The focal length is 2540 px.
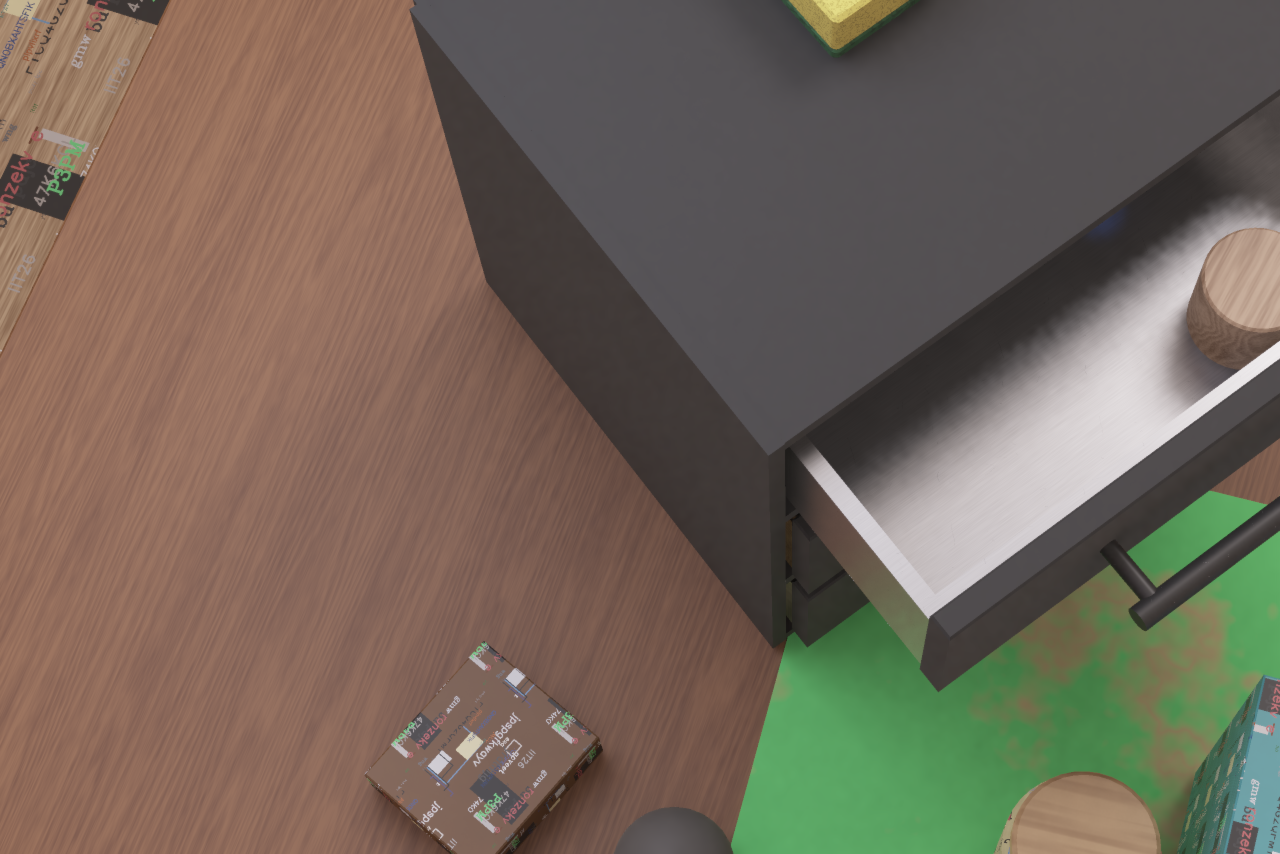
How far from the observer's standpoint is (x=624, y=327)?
1.054 m

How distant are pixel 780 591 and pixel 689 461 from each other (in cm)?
7.8

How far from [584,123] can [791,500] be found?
17.7 cm

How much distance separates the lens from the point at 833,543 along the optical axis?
1.028 meters

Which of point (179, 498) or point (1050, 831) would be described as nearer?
point (1050, 831)

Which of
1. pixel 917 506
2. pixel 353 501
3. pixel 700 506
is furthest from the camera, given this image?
pixel 353 501

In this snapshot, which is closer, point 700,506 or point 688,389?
point 688,389

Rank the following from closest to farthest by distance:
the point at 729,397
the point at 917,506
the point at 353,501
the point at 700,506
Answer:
the point at 729,397
the point at 917,506
the point at 700,506
the point at 353,501

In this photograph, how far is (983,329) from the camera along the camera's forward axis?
1069 millimetres

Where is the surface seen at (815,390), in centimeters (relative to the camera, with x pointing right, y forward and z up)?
(6.7, 97.0, 1.4)

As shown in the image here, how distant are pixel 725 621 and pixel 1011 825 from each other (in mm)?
207

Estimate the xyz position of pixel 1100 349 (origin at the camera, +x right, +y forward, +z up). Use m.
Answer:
(0.193, 1.063, 0.032)

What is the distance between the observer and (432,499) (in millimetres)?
1263

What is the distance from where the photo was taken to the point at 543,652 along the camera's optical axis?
1.233 m

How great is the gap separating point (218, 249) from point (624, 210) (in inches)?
14.97

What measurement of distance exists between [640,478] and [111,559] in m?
0.266

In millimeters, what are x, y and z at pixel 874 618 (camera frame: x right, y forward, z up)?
(113, 1228, -92)

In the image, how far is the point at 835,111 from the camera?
1.011m

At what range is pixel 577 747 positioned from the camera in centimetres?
118.5

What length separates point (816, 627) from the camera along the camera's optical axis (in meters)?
1.192

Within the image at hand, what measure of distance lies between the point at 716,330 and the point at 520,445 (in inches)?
12.05

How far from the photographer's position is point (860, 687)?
1.216 m
